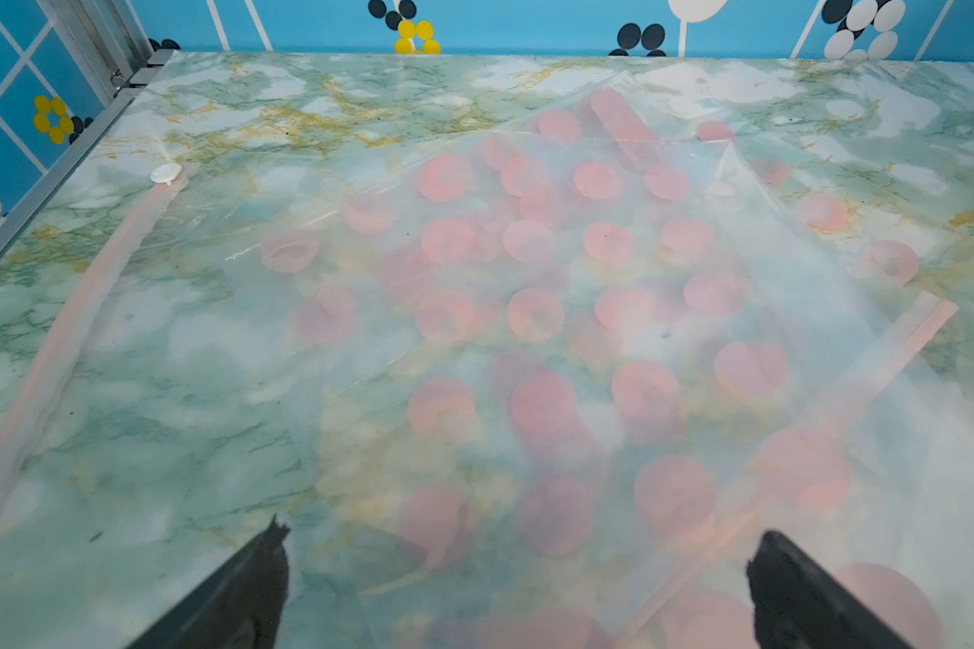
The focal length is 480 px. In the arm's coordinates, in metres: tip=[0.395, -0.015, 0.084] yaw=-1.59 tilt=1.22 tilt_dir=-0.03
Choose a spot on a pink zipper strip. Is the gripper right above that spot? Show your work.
Pink zipper strip: pixel (28, 387)
Where the gripper would land: (504, 631)
Offset right in the picture: about -0.201 m
Offset up in the picture: about 0.080 m
Picture right, in the arm's axes = (cos(yaw), sin(yaw)) = (cos(-1.59), sin(-1.59)) = (-0.019, -1.000)
Picture up, in the arm's axes = (-sin(yaw), cos(yaw)) = (1.000, -0.019)
Move = offset right * picture right + offset up * picture up = -0.201 * (-0.019, -1.000) + 0.080 * (1.000, -0.019) = (0.084, 0.199) m
Target = tip + move = (0.395, -0.015) + (0.084, 0.199) = (0.479, 0.184) m
Length of the move = sqrt(0.084^2 + 0.199^2) = 0.216 m
Lined up (within 0.02 m)? 0.216 >= 0.02, so no
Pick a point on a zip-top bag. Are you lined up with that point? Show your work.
Zip-top bag: pixel (544, 298)
Where the gripper would land: (504, 631)
Offset right in the picture: about 0.019 m
Offset up in the picture: about 0.126 m
Picture right, in the arm's axes = (cos(yaw), sin(yaw)) = (cos(-1.59), sin(-1.59)) = (-0.019, -1.000)
Picture up, in the arm's axes = (-sin(yaw), cos(yaw)) = (1.000, -0.019)
Move = offset right * picture right + offset up * picture up = 0.019 * (-0.019, -1.000) + 0.126 * (1.000, -0.019) = (0.126, -0.021) m
Target = tip + move = (0.395, -0.015) + (0.126, -0.021) = (0.521, -0.036) m
Length of the move = sqrt(0.126^2 + (-0.021)^2) = 0.128 m
Lined up (within 0.02 m)? 0.128 >= 0.02, so no
